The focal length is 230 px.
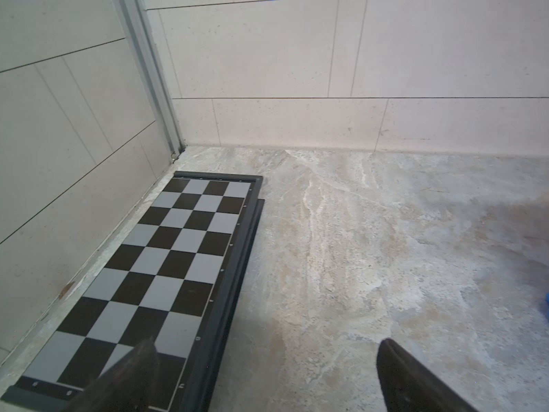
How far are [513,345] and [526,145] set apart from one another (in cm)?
34.6

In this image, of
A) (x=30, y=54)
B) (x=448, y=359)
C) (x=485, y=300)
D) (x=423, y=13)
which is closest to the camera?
(x=448, y=359)

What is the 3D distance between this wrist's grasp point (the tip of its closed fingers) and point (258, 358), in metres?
0.102

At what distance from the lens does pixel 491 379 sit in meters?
0.160

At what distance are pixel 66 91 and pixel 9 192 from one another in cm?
12.7

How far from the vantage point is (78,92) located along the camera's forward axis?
293 millimetres

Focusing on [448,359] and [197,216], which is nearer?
[448,359]

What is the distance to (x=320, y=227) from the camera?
26.8 centimetres

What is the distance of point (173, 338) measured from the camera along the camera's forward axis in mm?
159

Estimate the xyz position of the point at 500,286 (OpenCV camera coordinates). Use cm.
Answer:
(20.2, 6.7, 20.7)

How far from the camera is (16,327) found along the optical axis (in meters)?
0.235

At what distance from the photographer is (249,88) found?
1.291ft

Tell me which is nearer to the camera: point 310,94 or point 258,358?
point 258,358

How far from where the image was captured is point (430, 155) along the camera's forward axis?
0.360 m

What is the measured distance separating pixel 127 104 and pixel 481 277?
49.9 cm

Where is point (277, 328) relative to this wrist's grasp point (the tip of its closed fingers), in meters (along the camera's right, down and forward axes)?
(0.004, 0.044, 0.098)

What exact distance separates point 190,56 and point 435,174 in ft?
1.348

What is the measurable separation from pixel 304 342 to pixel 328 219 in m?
0.134

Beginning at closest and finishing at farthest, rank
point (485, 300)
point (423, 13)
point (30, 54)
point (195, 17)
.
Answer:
point (485, 300)
point (30, 54)
point (423, 13)
point (195, 17)

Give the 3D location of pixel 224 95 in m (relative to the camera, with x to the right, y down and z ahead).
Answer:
(-0.089, -0.181, 0.407)

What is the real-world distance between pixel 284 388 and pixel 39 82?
0.376 metres

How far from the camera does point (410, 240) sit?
0.247 metres

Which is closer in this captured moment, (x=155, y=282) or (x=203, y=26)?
(x=155, y=282)

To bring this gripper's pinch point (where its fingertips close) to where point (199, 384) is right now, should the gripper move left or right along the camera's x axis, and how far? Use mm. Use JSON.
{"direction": "left", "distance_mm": 45}

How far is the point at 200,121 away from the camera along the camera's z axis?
442mm

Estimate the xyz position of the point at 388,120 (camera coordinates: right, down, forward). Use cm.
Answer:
(18.6, -13.1, 38.3)

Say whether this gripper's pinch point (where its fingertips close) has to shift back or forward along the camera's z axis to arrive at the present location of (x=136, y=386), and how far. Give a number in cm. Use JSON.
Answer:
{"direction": "back", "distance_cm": 1.8}
